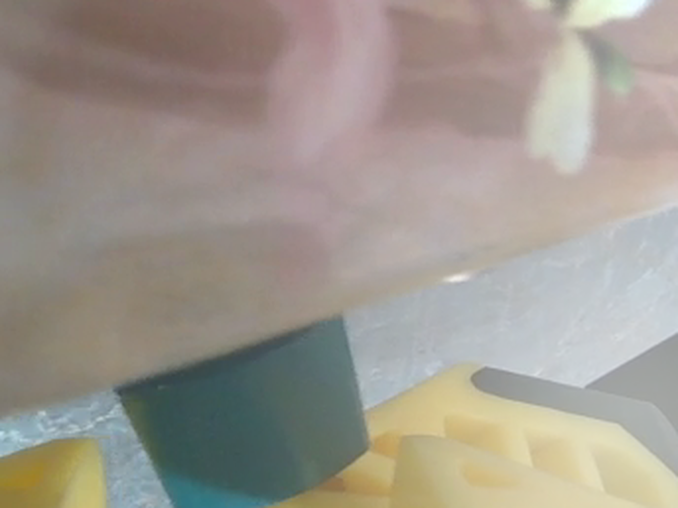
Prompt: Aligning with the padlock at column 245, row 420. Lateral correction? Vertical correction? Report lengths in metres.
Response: Move 0.000 metres left and 0.016 metres up.

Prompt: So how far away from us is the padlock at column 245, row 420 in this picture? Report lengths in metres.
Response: Roughly 0.079 metres.

